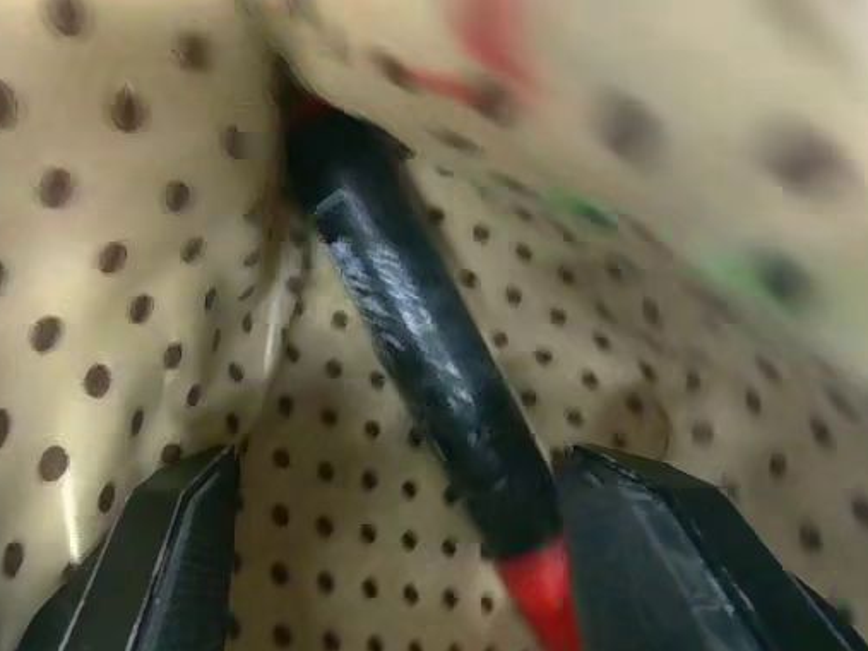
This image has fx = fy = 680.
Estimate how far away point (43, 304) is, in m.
0.07
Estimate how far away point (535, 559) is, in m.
0.12
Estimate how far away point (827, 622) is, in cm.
6.2
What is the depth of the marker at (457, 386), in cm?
11.8
